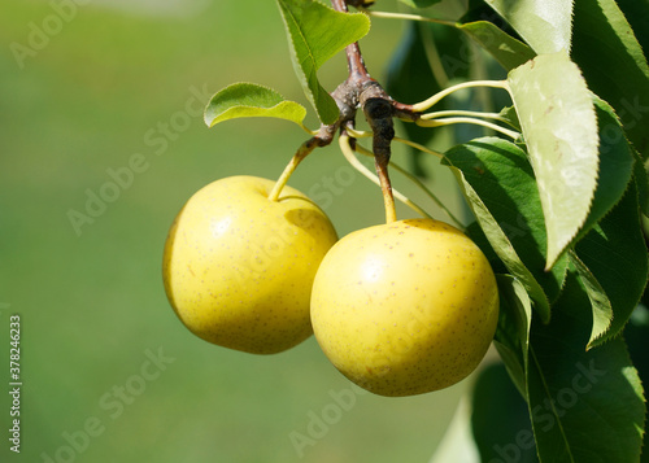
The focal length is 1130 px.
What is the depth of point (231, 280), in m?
0.46
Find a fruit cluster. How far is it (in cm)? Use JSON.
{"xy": [330, 285], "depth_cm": 42.4}
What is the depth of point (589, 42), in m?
0.45
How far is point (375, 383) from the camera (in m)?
0.43
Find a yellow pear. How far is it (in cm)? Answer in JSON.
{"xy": [405, 306], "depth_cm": 40.9}
